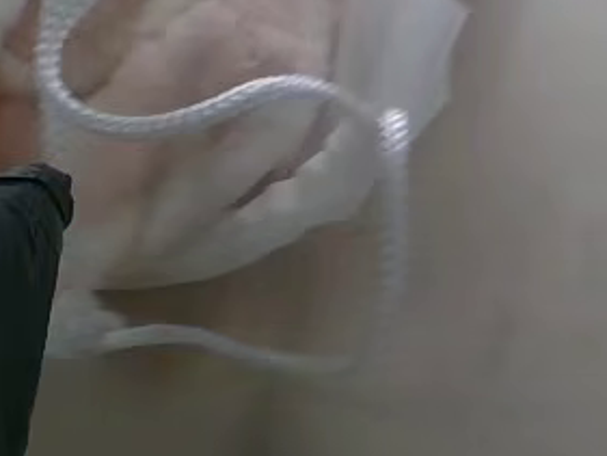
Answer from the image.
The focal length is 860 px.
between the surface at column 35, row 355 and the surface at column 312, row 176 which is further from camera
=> The surface at column 312, row 176 sits farther back.
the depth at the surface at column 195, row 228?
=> The surface at column 195, row 228 sits about 14.1 cm away.
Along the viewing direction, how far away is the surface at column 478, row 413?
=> Looks like 14.2 cm.
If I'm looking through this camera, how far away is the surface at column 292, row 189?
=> I'd estimate 14.1 cm.
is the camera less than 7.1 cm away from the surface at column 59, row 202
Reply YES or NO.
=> NO
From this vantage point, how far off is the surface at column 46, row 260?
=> It's about 9.1 cm away.
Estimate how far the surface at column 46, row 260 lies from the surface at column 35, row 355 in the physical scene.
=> My estimate is 1.0 cm.
